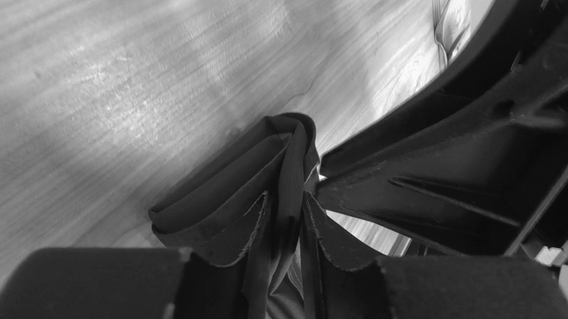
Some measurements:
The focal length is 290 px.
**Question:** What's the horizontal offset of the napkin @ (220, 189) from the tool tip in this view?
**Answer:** Measured sideways from the fingers, the position of the napkin @ (220, 189) is 1.2 inches to the left.

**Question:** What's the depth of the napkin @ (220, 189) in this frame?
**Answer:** The z-distance from the camera to the napkin @ (220, 189) is 5.4 inches.

